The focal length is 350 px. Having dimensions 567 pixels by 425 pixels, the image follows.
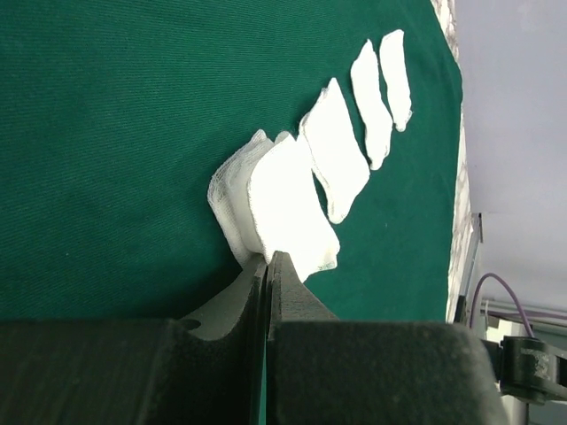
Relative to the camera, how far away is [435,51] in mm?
364

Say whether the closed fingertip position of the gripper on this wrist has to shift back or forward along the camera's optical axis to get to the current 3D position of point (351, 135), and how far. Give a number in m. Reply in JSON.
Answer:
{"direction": "forward", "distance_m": 0.057}

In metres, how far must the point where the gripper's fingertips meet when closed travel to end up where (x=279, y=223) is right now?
0.019

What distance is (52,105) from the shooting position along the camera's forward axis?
8.2 cm

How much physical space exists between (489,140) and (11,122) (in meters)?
0.707

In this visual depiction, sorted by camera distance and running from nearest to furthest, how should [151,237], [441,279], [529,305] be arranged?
[151,237] < [441,279] < [529,305]

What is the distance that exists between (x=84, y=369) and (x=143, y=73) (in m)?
0.093

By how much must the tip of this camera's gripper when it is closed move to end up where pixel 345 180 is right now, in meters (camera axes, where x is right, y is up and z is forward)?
(0.042, 0.040, 0.055)

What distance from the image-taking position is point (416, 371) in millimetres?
30

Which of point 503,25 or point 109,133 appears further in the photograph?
point 503,25

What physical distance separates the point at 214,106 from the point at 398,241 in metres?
0.226

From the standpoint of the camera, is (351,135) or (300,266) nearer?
(300,266)

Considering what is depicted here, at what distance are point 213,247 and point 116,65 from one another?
0.214ft

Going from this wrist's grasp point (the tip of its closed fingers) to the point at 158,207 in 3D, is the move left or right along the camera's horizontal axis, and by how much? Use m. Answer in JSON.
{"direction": "left", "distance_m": 0.033}

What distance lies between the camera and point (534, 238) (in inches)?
28.59

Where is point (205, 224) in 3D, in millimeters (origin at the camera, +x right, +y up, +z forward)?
(-29, -3, 123)

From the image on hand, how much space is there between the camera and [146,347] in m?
0.031

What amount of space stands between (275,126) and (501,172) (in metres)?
0.656

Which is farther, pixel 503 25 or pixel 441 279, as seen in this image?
pixel 503 25

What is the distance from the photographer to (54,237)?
0.275 ft

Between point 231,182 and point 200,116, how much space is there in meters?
0.025

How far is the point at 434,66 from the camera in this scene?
36.9 centimetres

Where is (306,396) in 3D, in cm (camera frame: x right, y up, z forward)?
(0.2, -1.5, 2.9)

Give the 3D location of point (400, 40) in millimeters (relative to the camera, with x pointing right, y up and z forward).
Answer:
(91, 143, 277)

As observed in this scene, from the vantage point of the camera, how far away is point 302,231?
0.155m

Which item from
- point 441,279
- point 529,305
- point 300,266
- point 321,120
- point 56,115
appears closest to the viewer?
point 56,115

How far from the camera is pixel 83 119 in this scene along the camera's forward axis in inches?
3.45
